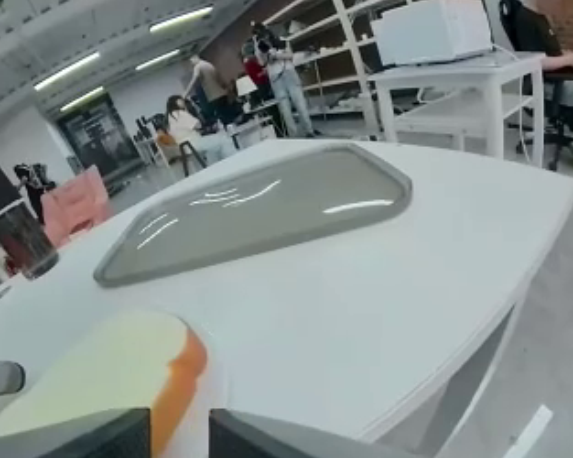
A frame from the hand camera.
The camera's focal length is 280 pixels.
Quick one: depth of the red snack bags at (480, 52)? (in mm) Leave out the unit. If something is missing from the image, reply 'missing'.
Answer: missing
Any bread in view?
Answer: Yes.
